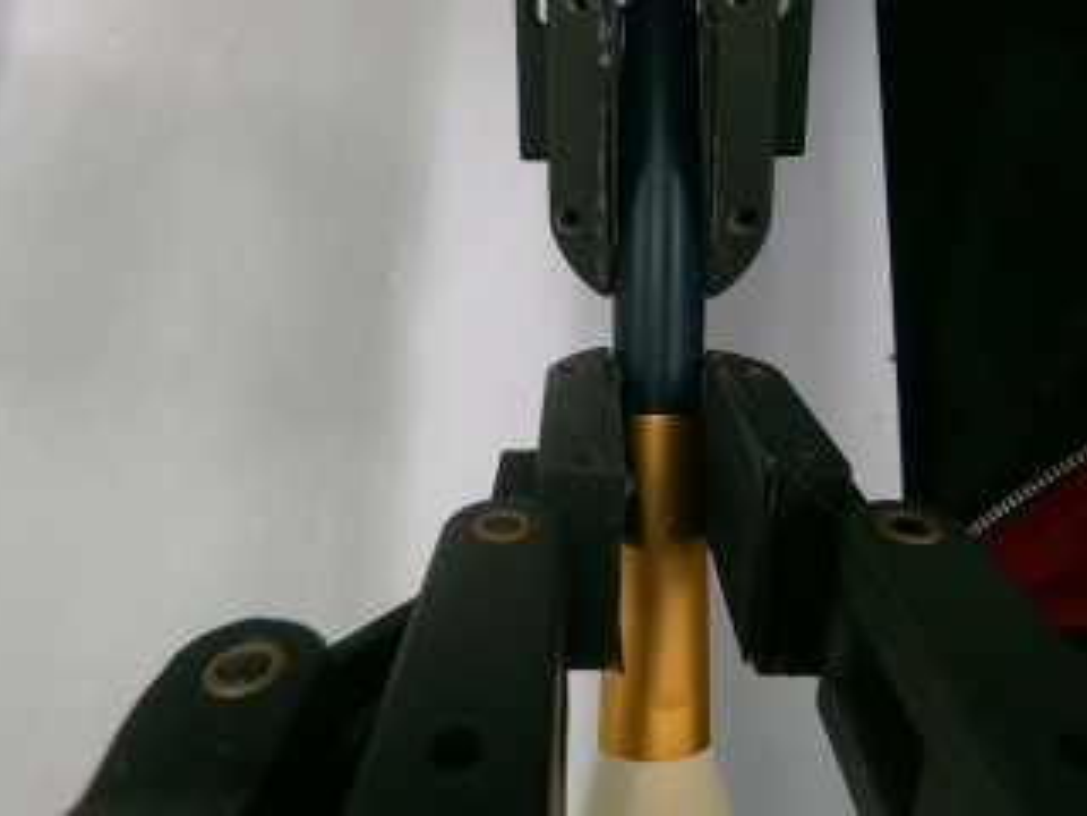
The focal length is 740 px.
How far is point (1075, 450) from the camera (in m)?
0.21
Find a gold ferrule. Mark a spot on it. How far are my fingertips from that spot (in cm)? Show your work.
Where the fingertips would meet: pixel (647, 457), depth ≈ 11.4 cm
Gold ferrule: pixel (657, 691), depth ≈ 9.1 cm
Forward = object depth − fingertip depth = 9.1 − 11.4 = -2.3 cm
Right of the fingertips ≈ -0.1 cm
Down from the fingertips ≈ 2.7 cm
Distance = √(forward² + right² + down²) = √((-2.3)² + (-0.1)² + 2.7²) = 3.5 cm
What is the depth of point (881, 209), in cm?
22.6
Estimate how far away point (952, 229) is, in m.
0.23
